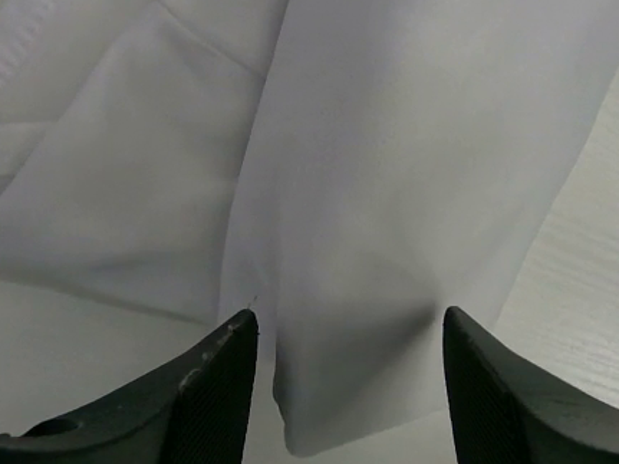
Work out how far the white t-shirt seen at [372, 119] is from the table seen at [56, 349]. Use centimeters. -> 13 cm
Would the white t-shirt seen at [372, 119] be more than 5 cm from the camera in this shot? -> yep
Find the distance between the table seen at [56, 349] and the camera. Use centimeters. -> 18 cm
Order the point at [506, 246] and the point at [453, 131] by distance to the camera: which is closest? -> the point at [453, 131]
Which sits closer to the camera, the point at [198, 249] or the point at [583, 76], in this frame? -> the point at [583, 76]
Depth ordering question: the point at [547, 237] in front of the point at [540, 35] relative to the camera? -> nope
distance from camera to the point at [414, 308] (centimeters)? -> 14 cm
